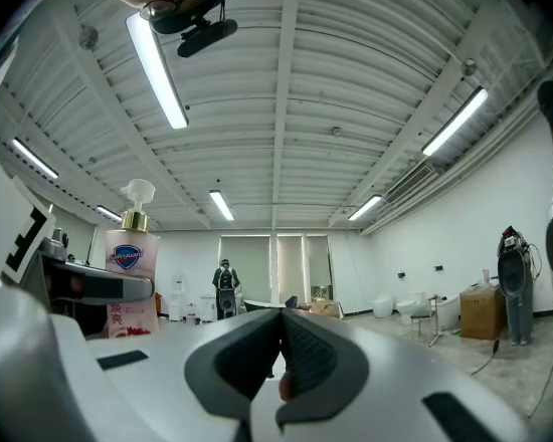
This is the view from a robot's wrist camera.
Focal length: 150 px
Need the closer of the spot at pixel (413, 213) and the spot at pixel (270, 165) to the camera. The spot at pixel (270, 165)
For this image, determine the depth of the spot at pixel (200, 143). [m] 2.02 meters
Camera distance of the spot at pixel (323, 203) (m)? 3.81 meters
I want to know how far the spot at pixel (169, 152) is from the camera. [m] 2.05 meters
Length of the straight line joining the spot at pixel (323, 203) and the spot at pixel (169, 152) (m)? 3.45 meters
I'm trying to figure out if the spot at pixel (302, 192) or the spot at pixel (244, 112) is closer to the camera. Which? The spot at pixel (244, 112)
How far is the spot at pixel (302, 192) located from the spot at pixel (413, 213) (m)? 2.98 meters
